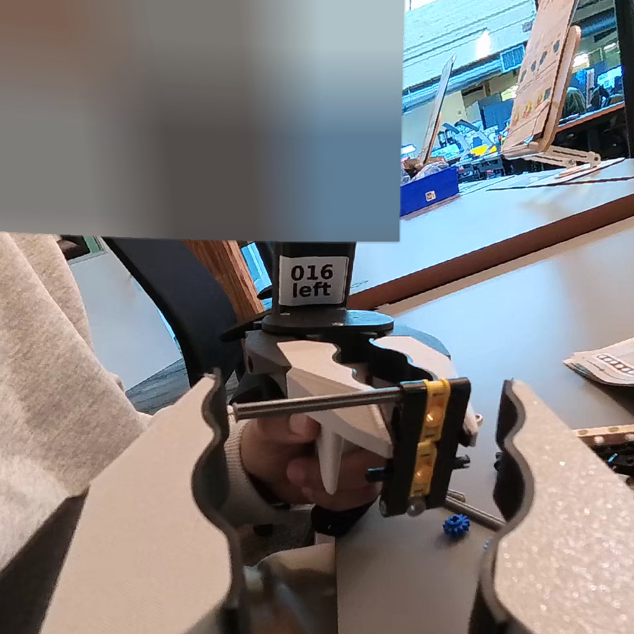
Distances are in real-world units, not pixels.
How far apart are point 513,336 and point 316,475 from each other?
306 mm

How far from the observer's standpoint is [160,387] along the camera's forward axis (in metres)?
4.127

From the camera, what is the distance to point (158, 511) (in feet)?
0.275

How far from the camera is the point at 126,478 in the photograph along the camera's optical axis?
0.304 feet

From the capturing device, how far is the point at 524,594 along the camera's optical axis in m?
0.063

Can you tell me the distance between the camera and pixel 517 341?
1.547 feet

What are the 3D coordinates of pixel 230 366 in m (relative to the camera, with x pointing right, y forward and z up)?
(-0.216, 1.352, -0.147)

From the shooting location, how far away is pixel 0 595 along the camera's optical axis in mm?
70

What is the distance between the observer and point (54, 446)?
27.4 centimetres

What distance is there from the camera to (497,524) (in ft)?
0.767

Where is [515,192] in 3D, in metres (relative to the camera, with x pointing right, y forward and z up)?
(0.540, 1.413, 0.312)

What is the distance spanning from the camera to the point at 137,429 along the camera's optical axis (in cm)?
31.7

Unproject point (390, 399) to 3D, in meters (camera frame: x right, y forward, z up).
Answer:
(0.023, 0.155, -0.027)

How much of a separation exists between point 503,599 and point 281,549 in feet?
0.959
